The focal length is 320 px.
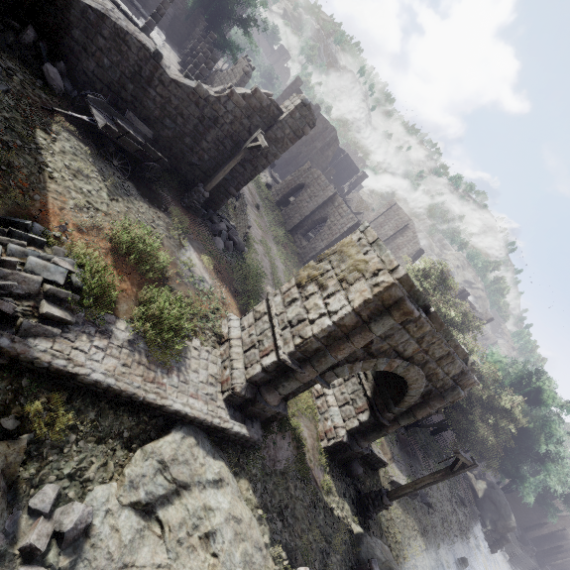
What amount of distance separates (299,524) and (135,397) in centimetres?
636

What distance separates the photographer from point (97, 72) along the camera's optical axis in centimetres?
1207

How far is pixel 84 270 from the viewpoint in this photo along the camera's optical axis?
687 cm

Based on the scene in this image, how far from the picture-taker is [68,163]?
905cm

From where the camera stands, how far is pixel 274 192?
120 feet

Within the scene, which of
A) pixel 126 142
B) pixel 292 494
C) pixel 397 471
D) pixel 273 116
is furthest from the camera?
pixel 397 471

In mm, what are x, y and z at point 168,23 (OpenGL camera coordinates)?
(-12119, 27026, -32796)

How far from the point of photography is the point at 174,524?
651 cm

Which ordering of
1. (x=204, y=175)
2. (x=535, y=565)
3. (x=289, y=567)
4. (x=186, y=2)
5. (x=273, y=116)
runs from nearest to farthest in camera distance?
(x=289, y=567) < (x=273, y=116) < (x=204, y=175) < (x=186, y=2) < (x=535, y=565)

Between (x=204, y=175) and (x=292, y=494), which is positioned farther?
(x=204, y=175)

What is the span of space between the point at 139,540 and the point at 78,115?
39.3ft

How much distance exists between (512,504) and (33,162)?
7706cm

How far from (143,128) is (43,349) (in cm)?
1043

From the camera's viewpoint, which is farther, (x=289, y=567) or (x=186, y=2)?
(x=186, y=2)

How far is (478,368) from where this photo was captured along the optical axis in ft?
74.1

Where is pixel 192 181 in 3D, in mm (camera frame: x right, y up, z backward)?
(-4656, 5176, -15923)

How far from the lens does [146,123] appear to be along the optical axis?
13645 mm

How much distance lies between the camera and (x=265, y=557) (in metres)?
7.67

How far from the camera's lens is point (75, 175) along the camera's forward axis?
29.5 ft

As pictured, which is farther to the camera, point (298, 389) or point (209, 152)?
point (209, 152)

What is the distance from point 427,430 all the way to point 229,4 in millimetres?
50113

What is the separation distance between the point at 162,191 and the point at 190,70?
15.4 m

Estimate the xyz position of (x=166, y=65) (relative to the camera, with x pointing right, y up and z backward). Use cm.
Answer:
(-481, 883, -1277)
